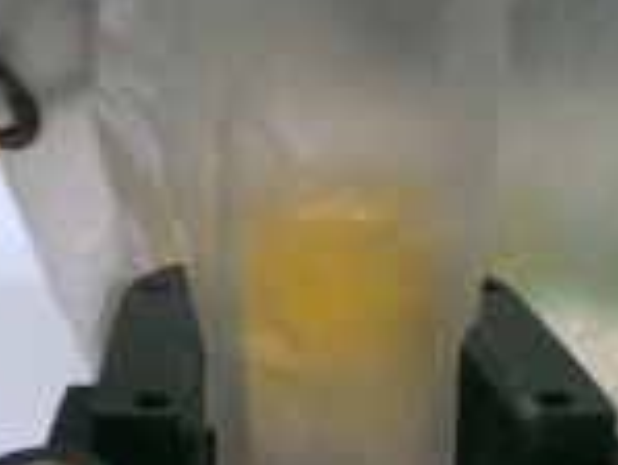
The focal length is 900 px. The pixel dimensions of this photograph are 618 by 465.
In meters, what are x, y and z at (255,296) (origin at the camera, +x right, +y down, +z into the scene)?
(-0.006, 0.007, 0.099)

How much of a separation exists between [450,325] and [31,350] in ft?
1.029

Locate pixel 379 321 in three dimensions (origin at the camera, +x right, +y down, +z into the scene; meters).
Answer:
(0.007, 0.010, 0.098)

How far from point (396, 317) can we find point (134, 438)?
35 mm

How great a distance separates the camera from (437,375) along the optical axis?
0.098m

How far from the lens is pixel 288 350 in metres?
0.097

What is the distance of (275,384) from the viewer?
9.7 cm

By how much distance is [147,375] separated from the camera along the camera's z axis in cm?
8.0

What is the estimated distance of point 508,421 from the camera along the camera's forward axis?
3.17 inches

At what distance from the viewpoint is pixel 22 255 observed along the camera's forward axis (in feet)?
1.439

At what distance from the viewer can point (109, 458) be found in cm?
7.3

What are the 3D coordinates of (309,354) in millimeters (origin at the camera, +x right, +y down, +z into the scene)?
(0, 13, 97)

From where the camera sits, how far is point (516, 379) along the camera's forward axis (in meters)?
0.084

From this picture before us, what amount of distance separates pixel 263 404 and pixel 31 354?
11.94 inches

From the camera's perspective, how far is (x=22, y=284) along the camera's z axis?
0.417 metres
